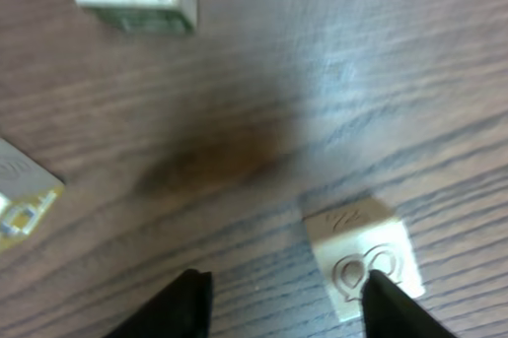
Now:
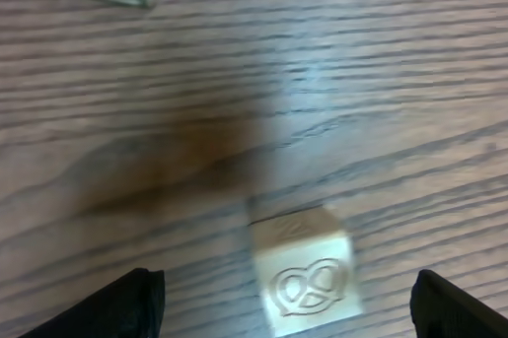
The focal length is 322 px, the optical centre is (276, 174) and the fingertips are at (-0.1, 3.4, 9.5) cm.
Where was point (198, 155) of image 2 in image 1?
[248, 159]
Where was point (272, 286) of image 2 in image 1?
[333, 274]
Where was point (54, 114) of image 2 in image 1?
[122, 137]
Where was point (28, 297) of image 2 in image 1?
[116, 298]
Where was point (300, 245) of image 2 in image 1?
[355, 234]
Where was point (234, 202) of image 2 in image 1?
[286, 200]
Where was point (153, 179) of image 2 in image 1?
[210, 186]
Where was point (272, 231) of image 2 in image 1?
[326, 223]
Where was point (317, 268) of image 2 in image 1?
[374, 254]
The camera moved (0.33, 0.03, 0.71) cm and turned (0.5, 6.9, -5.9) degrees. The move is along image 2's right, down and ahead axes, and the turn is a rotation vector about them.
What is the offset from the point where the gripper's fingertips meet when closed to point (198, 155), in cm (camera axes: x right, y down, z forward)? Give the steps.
In image 1: (248, 159)
Lens distortion: small
Corrected for the turn = (248, 159) rotated by (-0.5, -6.9, 5.9) degrees = (210, 157)
Shift in x = 210 − 198 = 12 px
Pixels from centre = 210 − 276 = -66 px
Depth = (focal length × move right − pixels from centre × move ahead) / shift = (322 × 0.33 − (-66) × 0.71) / 12 = (106.26 − (-46.86)) / 12 = 153.12 / 12 = 12.8 cm
Right of the camera = (x − centre x) × depth / focal length = (198 − 276) × 12.8 / 322 = -3.1 cm
Down from the camera = (y − centre y) × depth / focal length = (155 − 174) × 12.8 / 322 = -0.8 cm
Offset = (right, down, depth) − fingertips = (-3.1, -0.8, 12.8) − (-0.1, 3.4, 9.5) = (-3.0, -4.2, 3.3) cm
Between the fingers? no
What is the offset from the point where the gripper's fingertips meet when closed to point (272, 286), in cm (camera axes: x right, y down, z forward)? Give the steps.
In image 1: (333, 274)
Lens distortion: small
Corrected for the turn = (333, 274) rotated by (-0.5, -6.9, 5.9) degrees = (283, 279)
Shift in x = 283 − 272 = 11 px
Pixels from centre = 283 − 276 = 7 px
Depth = (focal length × move right − pixels from centre × move ahead) / shift = (322 × 0.33 − 7 × 0.71) / 11 = (106.26 − 4.97) / 11 = 101.29 / 11 = 9.2 cm
Right of the camera = (x − centre x) × depth / focal length = (272 − 276) × 9.2 / 322 = -0.1 cm
Down from the camera = (y − centre y) × depth / focal length = (286 − 174) × 9.2 / 322 = 3.2 cm
Offset = (right, down, depth) − fingertips = (-0.1, 3.2, 9.2) − (-0.1, 3.4, 9.5) = (0.0, -0.2, -0.3) cm
Between the fingers? yes
